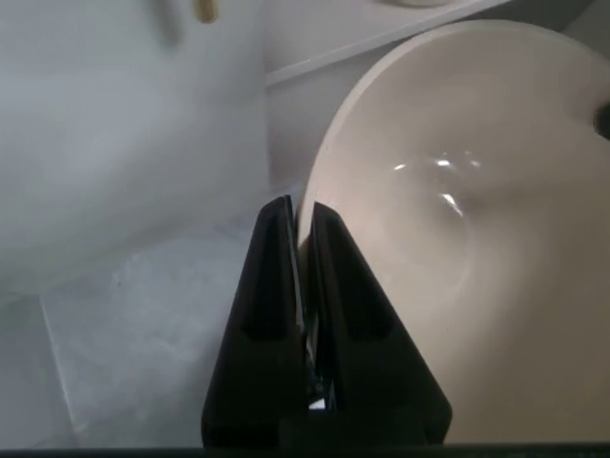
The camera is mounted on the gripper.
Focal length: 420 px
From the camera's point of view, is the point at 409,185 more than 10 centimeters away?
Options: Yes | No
Yes
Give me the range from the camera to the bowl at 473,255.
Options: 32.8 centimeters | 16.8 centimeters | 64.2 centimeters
16.8 centimeters
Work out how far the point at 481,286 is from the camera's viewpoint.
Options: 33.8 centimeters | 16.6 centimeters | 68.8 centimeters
16.6 centimeters
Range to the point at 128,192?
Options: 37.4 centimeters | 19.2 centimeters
37.4 centimeters
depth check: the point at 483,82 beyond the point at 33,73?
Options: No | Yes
No
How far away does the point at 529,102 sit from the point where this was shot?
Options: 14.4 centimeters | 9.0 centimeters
14.4 centimeters
